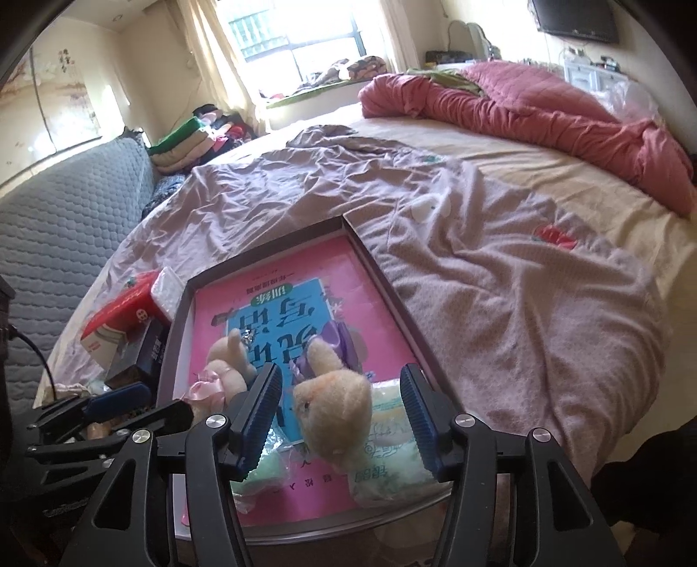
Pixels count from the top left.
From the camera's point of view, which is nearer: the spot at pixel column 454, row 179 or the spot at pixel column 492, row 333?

spot at pixel column 492, row 333

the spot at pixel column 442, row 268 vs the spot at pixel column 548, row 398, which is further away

spot at pixel column 442, row 268

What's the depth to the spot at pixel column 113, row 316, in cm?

23.7

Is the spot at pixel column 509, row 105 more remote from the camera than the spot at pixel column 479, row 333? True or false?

true

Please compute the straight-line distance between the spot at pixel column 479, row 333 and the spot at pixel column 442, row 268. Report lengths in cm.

7.3

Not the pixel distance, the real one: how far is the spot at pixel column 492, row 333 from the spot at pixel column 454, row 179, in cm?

25.9

